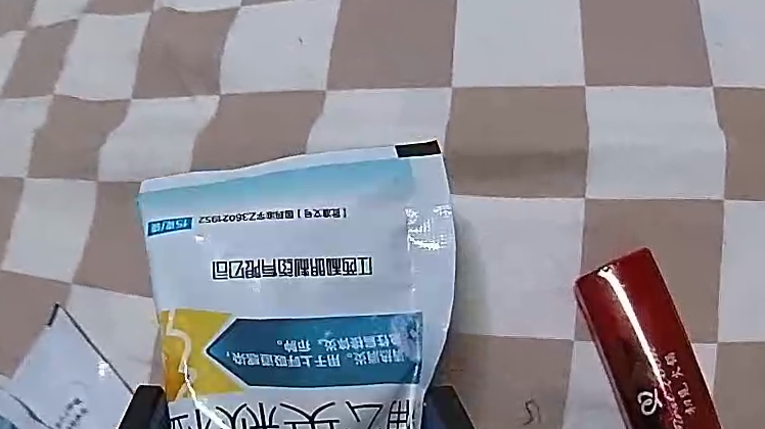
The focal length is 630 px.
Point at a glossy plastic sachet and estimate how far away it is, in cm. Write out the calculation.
Pixel: (297, 315)
Opposite edges: (164, 375), (446, 334)
Apparent span = √((446 - 164)² + (375 - 334)²) = 285 px
Real span ≈ 5.2 cm
Distance = focal length · real span / apparent span = 630 · 5.2 / 285 = 11.5 cm
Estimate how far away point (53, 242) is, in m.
0.217
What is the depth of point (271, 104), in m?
0.199
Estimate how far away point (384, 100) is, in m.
0.185
